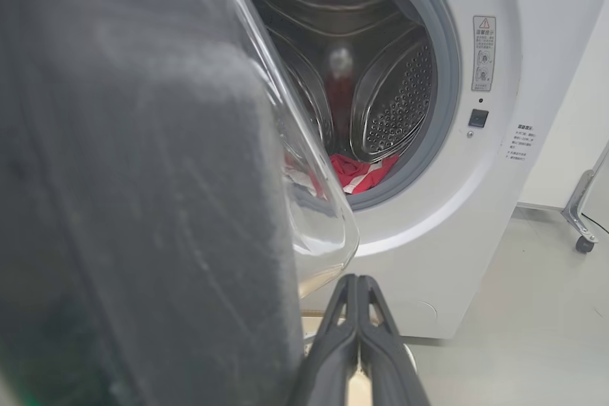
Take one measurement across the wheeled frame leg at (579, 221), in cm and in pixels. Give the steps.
Real size ≈ 22.7 cm
Opposite edges: (577, 182), (581, 251)
Size in pixels = √((581 - 577)² + (251 - 182)²) = 69 px
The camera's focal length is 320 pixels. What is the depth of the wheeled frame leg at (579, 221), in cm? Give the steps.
Depth = focal length · real size / size in pixels = 320 · 22.7 / 69 = 105.3 cm
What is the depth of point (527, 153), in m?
0.39
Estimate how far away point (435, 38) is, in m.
0.33
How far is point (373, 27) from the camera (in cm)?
53.9
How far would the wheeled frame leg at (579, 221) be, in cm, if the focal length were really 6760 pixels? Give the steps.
Depth = focal length · real size / size in pixels = 6760 · 22.7 / 69 = 2223.9 cm
